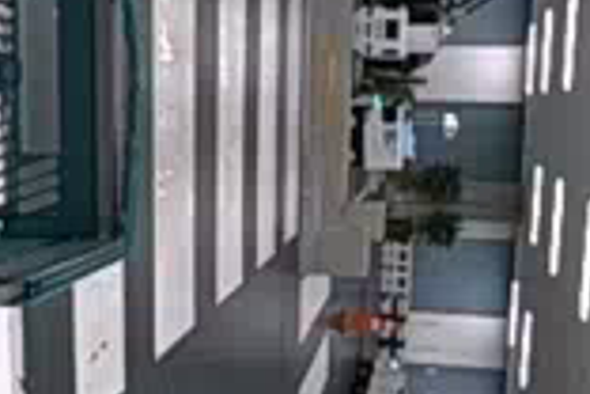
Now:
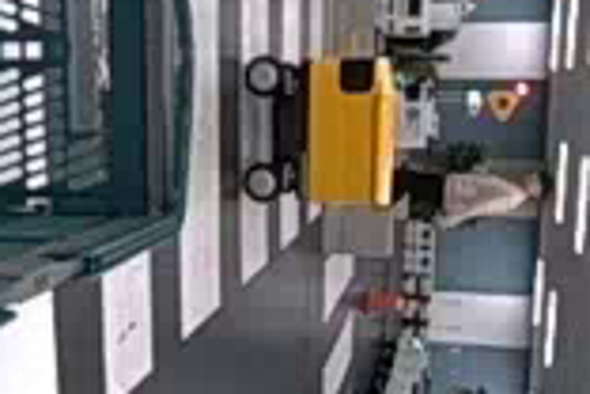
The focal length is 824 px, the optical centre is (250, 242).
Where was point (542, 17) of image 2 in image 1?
[518, 41]
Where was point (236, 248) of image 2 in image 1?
[211, 267]
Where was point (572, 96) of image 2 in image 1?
[547, 119]
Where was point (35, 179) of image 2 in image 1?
out of view
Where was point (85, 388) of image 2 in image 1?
out of view
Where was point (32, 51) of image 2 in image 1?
out of view
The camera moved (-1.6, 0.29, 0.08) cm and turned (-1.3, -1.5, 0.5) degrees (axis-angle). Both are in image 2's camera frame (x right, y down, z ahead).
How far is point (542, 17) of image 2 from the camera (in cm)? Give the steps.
In image 1: (518, 41)
Lens distortion: small
Without the rotation = (518, 41) rotated by (1.3, 1.5, -0.5) degrees = (542, 17)
Disparity in x = 542 - 542 = 0 px, too small to triangulate
Depth ≈ 1159.1 cm
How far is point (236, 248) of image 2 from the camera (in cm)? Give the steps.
In image 1: (211, 267)
Lens distortion: small
Without the rotation = (211, 267) rotated by (1.3, 1.5, -0.5) degrees = (233, 249)
Disparity in x = 233 - 236 = -3 px, too small to triangulate
Depth ≈ 407.1 cm
